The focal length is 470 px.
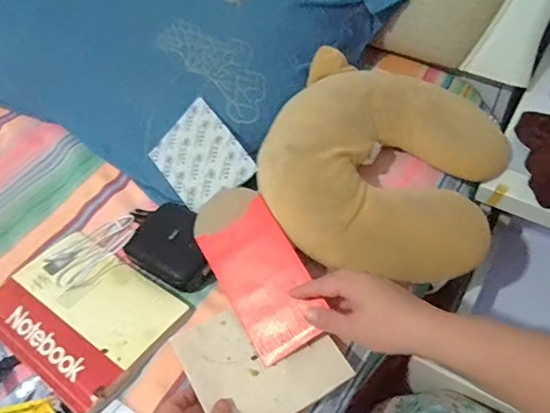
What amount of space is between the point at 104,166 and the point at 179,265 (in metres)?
0.218

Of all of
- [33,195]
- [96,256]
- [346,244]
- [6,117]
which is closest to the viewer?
[346,244]

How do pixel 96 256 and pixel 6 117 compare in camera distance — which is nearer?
pixel 96 256

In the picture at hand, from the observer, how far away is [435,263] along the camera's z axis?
0.499 m

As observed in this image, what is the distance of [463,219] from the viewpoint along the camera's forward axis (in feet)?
1.672

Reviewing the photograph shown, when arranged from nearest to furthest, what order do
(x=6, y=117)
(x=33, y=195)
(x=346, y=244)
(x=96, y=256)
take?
1. (x=346, y=244)
2. (x=96, y=256)
3. (x=33, y=195)
4. (x=6, y=117)

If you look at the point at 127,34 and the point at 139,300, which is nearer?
the point at 139,300

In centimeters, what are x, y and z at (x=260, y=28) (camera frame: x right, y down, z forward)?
(-1.7, -22.3, 60.3)

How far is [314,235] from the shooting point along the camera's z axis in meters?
0.487

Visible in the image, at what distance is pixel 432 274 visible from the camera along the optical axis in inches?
19.70

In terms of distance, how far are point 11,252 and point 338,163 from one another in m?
0.406

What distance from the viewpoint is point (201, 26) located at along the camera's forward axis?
0.609 metres

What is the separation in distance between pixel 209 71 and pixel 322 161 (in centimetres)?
20.1

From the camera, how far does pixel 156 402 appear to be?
44.5 centimetres

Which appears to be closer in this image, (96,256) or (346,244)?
(346,244)

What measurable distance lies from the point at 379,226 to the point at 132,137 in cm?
34.7

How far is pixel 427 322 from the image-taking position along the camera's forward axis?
1.207 feet

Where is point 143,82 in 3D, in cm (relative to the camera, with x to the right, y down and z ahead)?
(-16.8, -15.9, 62.9)

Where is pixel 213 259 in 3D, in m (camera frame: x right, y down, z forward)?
(-0.066, 0.058, 0.512)

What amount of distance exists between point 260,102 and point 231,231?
6.70 inches

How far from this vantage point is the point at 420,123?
0.581m

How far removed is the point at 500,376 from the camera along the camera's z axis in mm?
332

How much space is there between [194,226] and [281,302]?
0.430 feet
